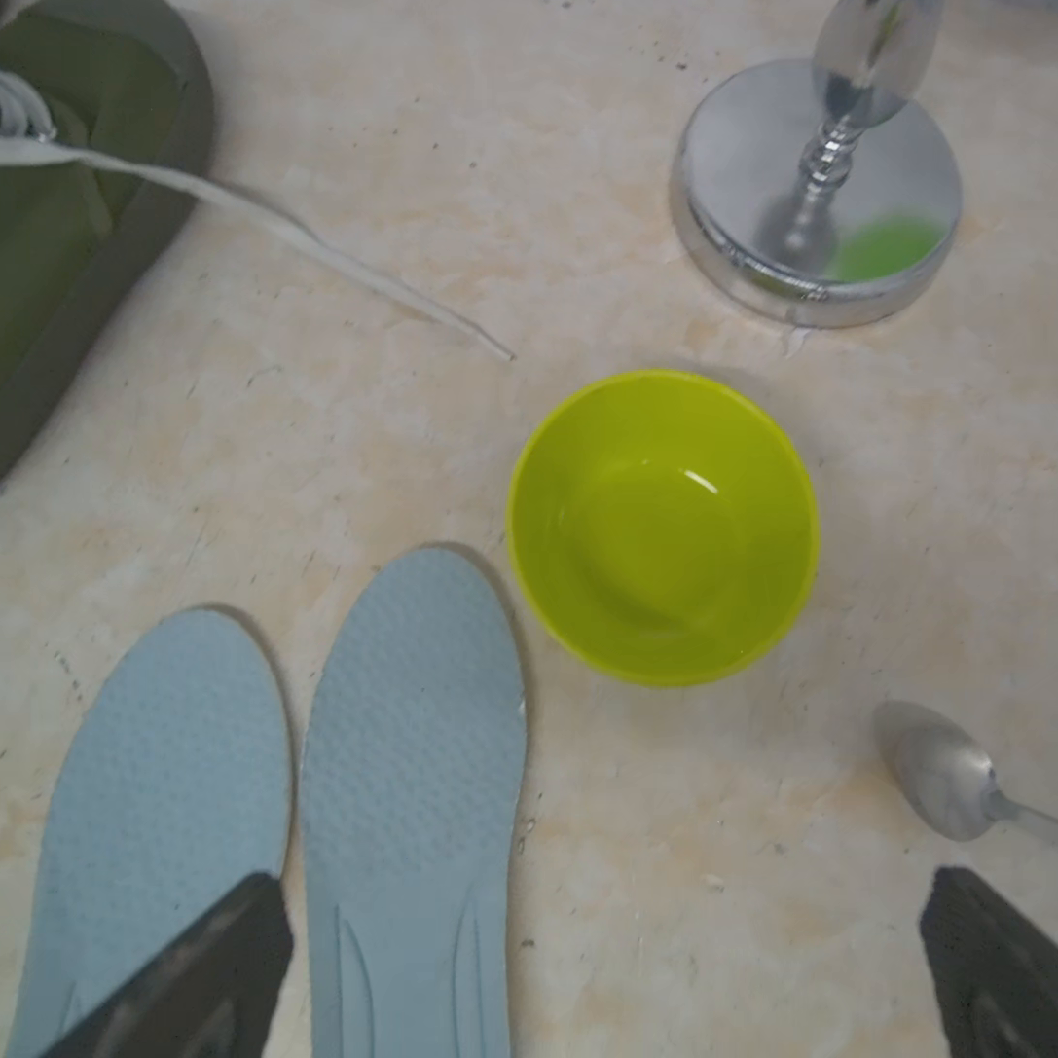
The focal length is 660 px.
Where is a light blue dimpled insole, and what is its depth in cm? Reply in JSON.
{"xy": [411, 780], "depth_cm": 24.6}
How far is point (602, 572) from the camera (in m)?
0.269
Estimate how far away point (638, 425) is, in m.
0.269
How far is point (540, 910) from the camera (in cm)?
23.5
